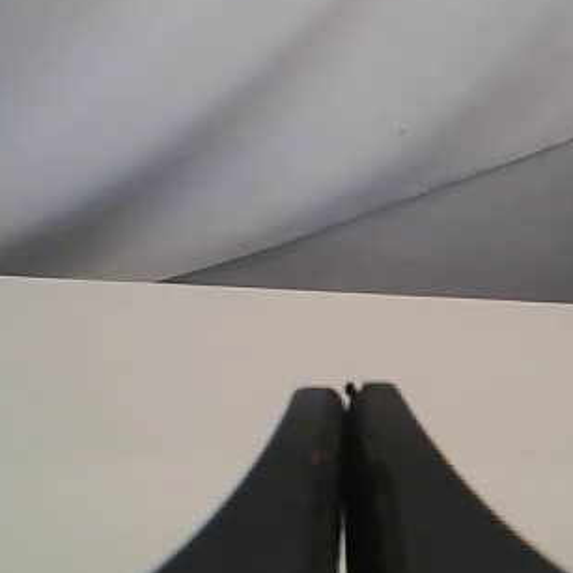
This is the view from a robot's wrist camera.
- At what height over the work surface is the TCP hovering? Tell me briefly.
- The fingertips are 22.5 cm off the work surface.
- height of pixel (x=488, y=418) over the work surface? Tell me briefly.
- Relative to the work surface, the height of pixel (x=488, y=418) is 0.0 cm.
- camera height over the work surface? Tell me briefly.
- The lens's height over the work surface is 29.8 cm.
